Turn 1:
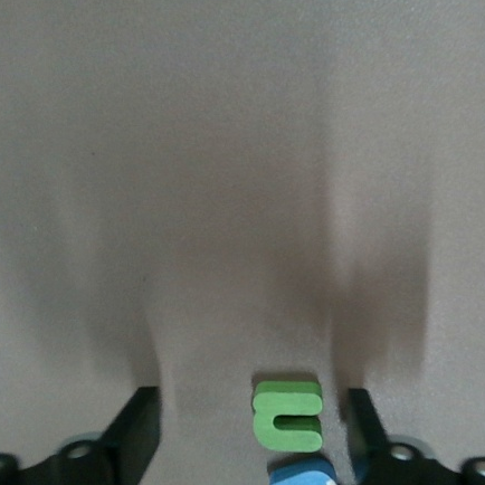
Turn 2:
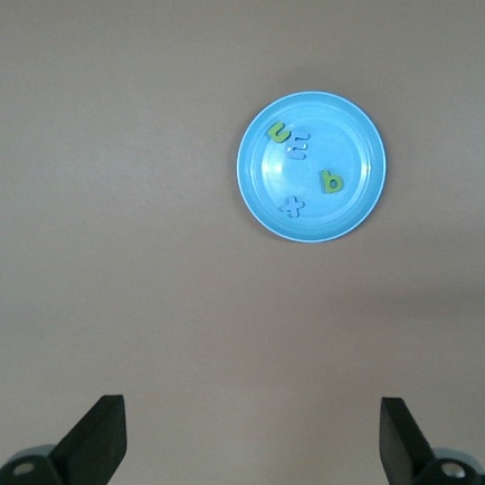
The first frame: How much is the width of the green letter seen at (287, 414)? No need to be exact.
About 23 mm.
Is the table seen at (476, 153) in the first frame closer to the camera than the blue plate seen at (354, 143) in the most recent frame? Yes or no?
Yes.
